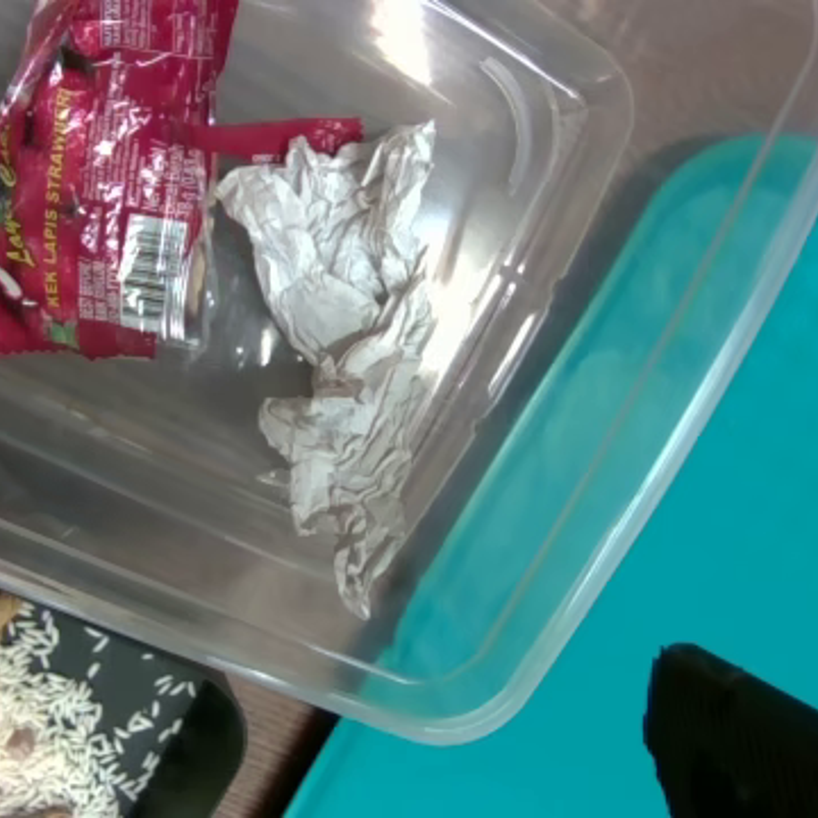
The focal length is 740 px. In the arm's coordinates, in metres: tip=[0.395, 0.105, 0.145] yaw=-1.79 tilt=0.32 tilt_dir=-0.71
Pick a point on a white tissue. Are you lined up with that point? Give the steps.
White tissue: pixel (326, 207)
Going straight down, the gripper lands at: (226, 437)
Error right in the image ≈ 0.027 m
Error up in the image ≈ 0.071 m
Image right, in the arm's axes = (cos(yaw), sin(yaw)) = (cos(-1.79), sin(-1.79)) = (-0.217, -0.976)
Image up, in the arm's axes = (-sin(yaw), cos(yaw)) = (0.976, -0.217)
Move = error right * image right + error up * image up = 0.027 * (-0.217, -0.976) + 0.071 * (0.976, -0.217) = (0.063, -0.042) m
Goal = tip + move = (0.395, 0.105) + (0.063, -0.042) = (0.458, 0.063) m
Distance to move = sqrt(0.063^2 + (-0.042)^2) = 0.076 m
Lined up (within 0.02 m)? 0.076 >= 0.02, so no
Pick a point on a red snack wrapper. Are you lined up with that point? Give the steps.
Red snack wrapper: pixel (94, 178)
Going straight down, the gripper lands at: (226, 437)
Error right in the image ≈ -0.036 m
Error up in the image ≈ 0.077 m
Image right, in the arm's axes = (cos(yaw), sin(yaw)) = (cos(-1.79), sin(-1.79)) = (-0.217, -0.976)
Image up, in the arm's axes = (-sin(yaw), cos(yaw)) = (0.976, -0.217)
Move = error right * image right + error up * image up = -0.036 * (-0.217, -0.976) + 0.077 * (0.976, -0.217) = (0.083, 0.018) m
Goal = tip + move = (0.395, 0.105) + (0.083, 0.018) = (0.478, 0.123) m
Distance to move = sqrt(0.083^2 + 0.018^2) = 0.085 m
Lined up (within 0.02 m)? 0.085 >= 0.02, so no
